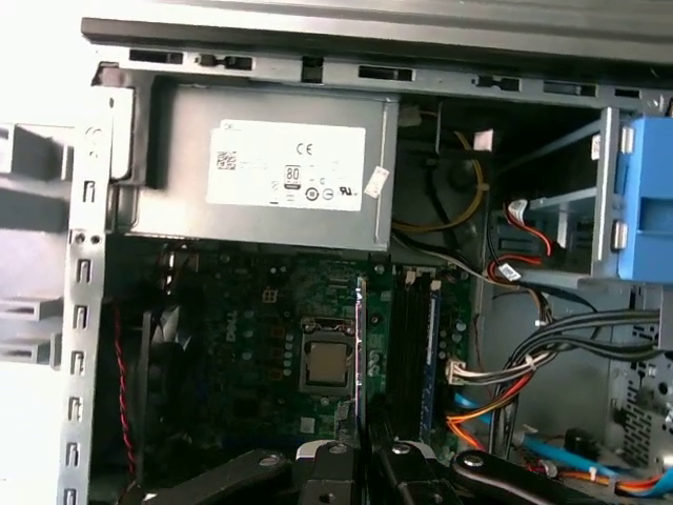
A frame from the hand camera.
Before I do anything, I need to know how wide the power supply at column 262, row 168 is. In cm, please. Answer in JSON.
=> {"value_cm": 7.8}
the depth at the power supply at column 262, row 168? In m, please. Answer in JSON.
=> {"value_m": 0.212}
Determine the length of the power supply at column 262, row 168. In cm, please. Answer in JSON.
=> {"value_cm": 12.2}
